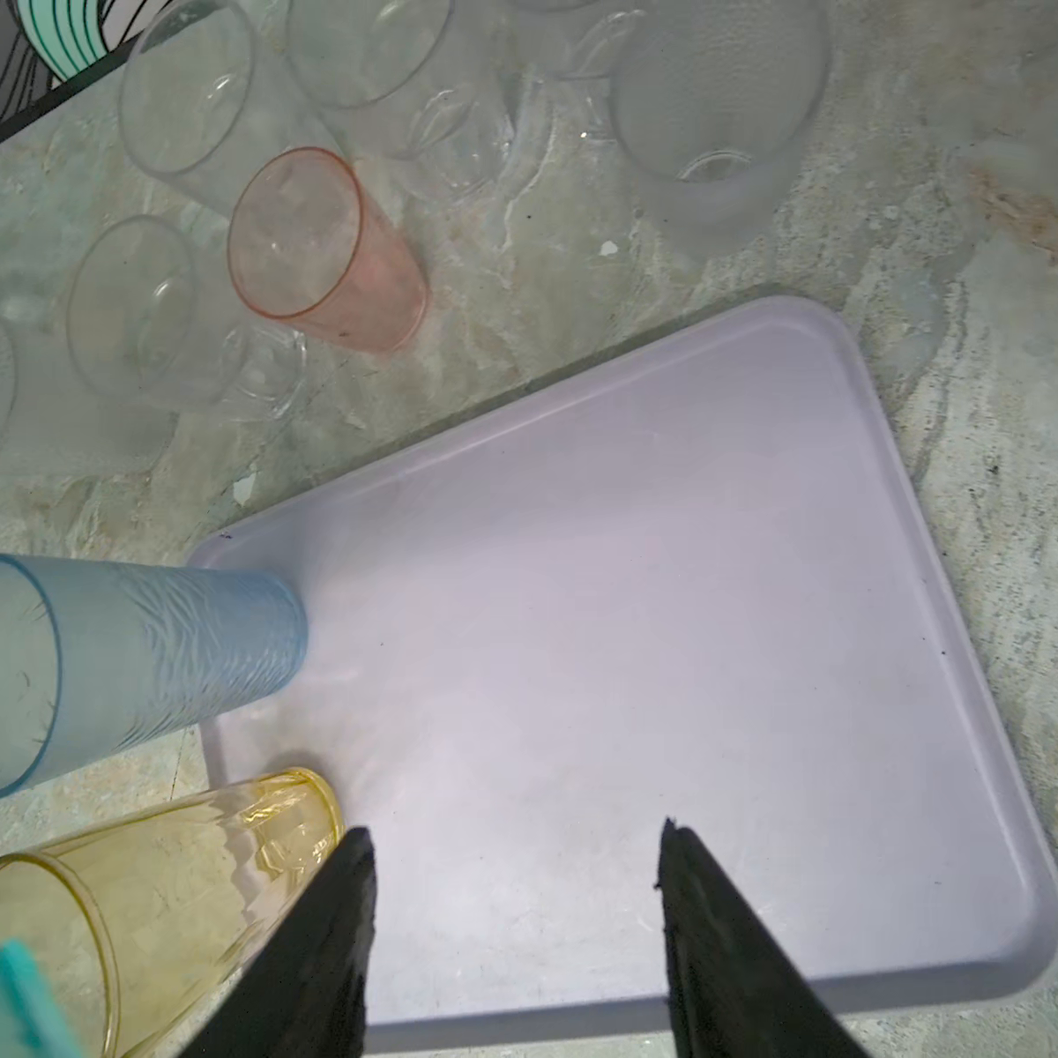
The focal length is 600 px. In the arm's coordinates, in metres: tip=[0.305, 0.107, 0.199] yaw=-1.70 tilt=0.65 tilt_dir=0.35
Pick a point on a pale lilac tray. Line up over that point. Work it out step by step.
Pale lilac tray: pixel (634, 619)
Where the gripper would land: (645, 680)
Error right in the image ≈ -0.003 m
Error up in the image ≈ 0.026 m
Image right, in the arm's axes = (cos(yaw), sin(yaw)) = (cos(-1.70), sin(-1.70)) = (-0.129, -0.992)
Image up, in the arm's axes = (-sin(yaw), cos(yaw)) = (0.992, -0.129)
Move = error right × image right + error up × image up = -0.003 × (-0.129, -0.992) + 0.026 × (0.992, -0.129) = (0.026, 0.000) m
Goal = tip + move = (0.305, 0.107) + (0.026, 0.000) = (0.331, 0.107) m
Distance to move = √(0.026² + 0.000²) = 0.026 m
Lined up before moving (within 0.02 m)? 0.026 ≥ 0.02, so no
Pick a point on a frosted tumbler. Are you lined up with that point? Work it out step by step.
Frosted tumbler: pixel (70, 659)
Where the gripper would land: (645, 680)
Error right in the image ≈ -0.177 m
Error up in the image ≈ 0.018 m
Image right, in the arm's axes = (cos(yaw), sin(yaw)) = (cos(-1.70), sin(-1.70)) = (-0.129, -0.992)
Image up, in the arm's axes = (-sin(yaw), cos(yaw)) = (0.992, -0.129)
Move = error right × image right + error up × image up = -0.177 × (-0.129, -0.992) + 0.018 × (0.992, -0.129) = (0.041, 0.173) m
Goal = tip + move = (0.305, 0.107) + (0.041, 0.173) = (0.346, 0.280) m
Distance to move = √(0.041² + 0.173²) = 0.178 m
Lined up (within 0.02 m)? 0.178 ≥ 0.02, so no
